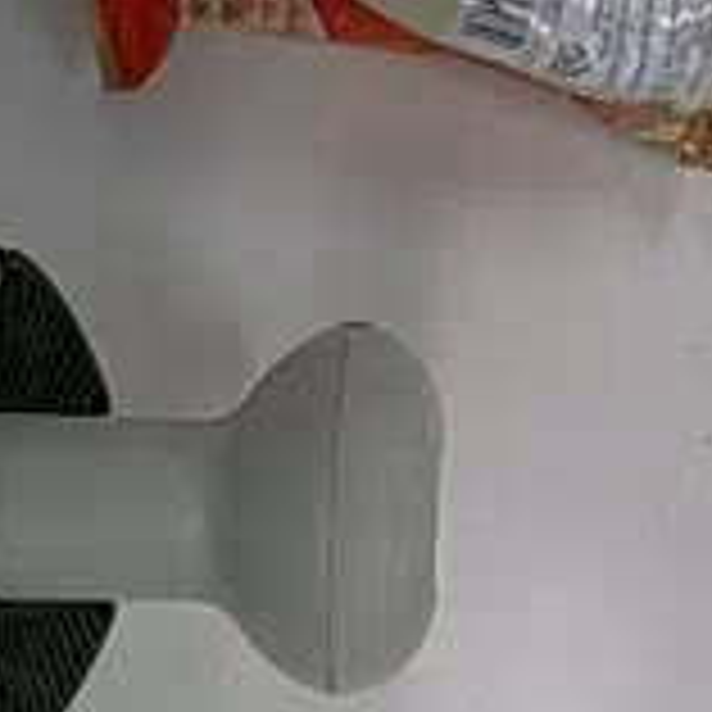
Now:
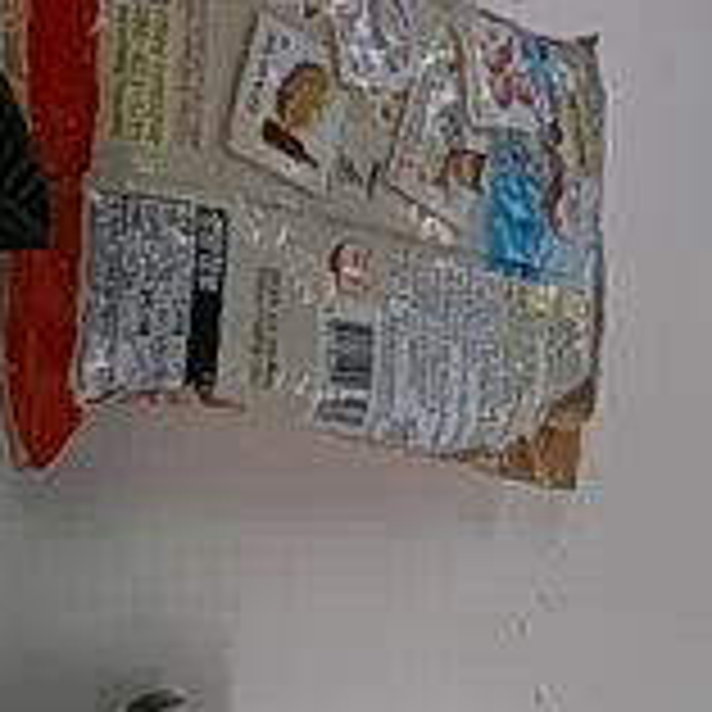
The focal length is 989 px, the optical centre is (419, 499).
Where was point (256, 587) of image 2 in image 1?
[388, 272]
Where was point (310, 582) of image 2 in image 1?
[451, 274]
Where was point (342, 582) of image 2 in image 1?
[488, 278]
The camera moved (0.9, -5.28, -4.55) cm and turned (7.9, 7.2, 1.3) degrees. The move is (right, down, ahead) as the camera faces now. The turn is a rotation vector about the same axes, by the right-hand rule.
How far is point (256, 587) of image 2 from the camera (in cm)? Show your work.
Match in image 1: (388, 272)
Lens distortion: small
With the camera's turn undone = (388, 272) rotated by (-7.9, -7.2, -1.3) degrees = (261, 412)
Shift in y = 412 - 587 = -175 px
Pixels from centre = 412 - 499 = -87 px
Depth = (focal length * move down - pixels from centre * move ahead) / shift = (989 * (-5.28) - (-87) * (-4.55)) / (-175) = (-5221.92 - 395.85) / (-175) = -5617.77 / (-175) = 32.1 cm
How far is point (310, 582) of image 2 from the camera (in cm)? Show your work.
Match in image 1: (451, 274)
Lens distortion: small
With the camera's turn undone = (451, 274) rotated by (-7.9, -7.2, -1.3) degrees = (323, 414)
Shift in y = 414 - 582 = -168 px
Pixels from centre = 414 - 499 = -85 px
Depth = (focal length * move down - pixels from centre * move ahead) / shift = (989 * (-5.28) - (-85) * (-4.55)) / (-168) = (-5221.92 - 386.75) / (-168) = -5608.67 / (-168) = 33.4 cm
